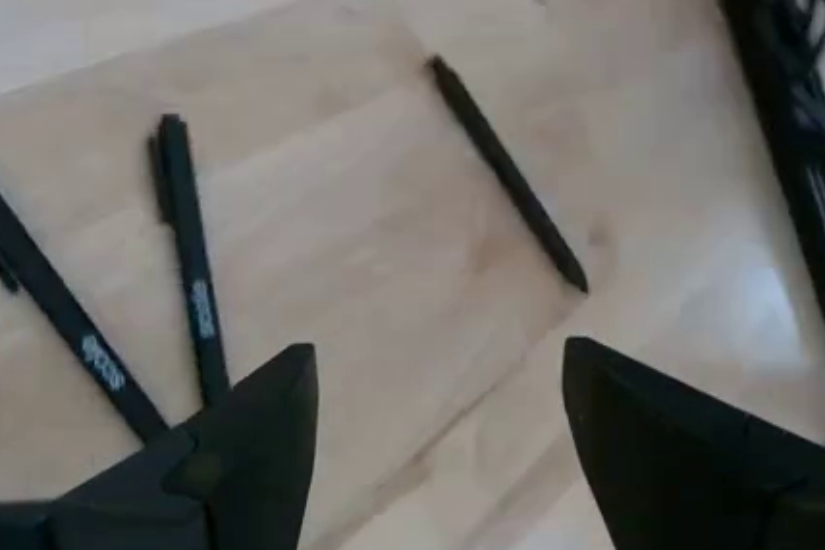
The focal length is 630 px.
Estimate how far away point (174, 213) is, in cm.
21.3
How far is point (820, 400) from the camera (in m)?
0.462
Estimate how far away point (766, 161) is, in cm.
45.4
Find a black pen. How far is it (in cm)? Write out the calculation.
Pixel: (469, 116)
Opposite edges: (431, 57), (584, 291)
Size in the image = √((584 − 431)² + (291 − 57)²) = 280 px
Physical size ≈ 14.3 cm
Depth = focal length × physical size ÷ size in the image = 630 × 14.3 ÷ 280 = 32.2 cm
